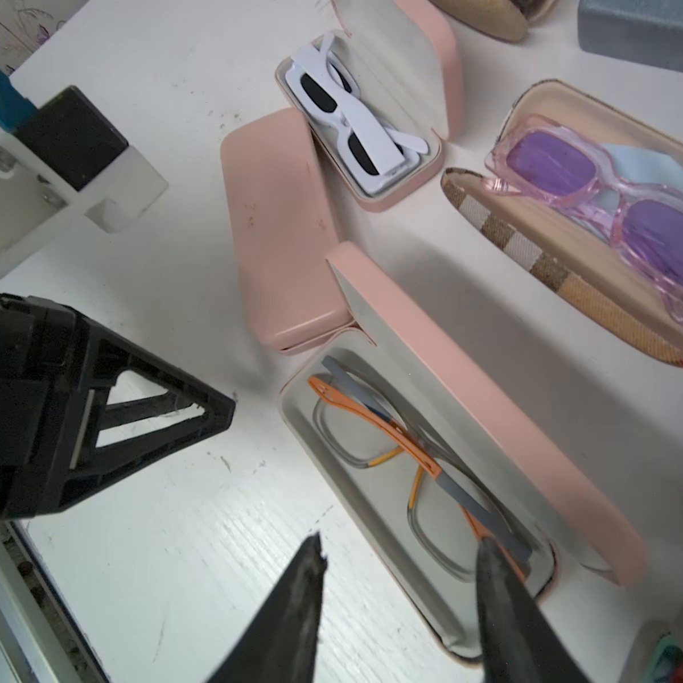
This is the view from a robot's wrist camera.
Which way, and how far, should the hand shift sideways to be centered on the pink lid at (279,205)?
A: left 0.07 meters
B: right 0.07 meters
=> A: left 0.07 meters
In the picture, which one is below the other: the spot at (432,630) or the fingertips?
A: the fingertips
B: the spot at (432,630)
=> B: the spot at (432,630)
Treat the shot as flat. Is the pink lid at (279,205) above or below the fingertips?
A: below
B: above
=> B: above
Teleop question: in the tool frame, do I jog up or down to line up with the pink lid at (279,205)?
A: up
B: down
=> A: up
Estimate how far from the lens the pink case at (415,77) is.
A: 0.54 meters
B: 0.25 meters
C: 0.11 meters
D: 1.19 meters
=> B: 0.25 meters
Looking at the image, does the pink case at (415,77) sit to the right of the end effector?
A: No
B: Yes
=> B: Yes
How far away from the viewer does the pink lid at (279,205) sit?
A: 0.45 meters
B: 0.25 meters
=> B: 0.25 meters
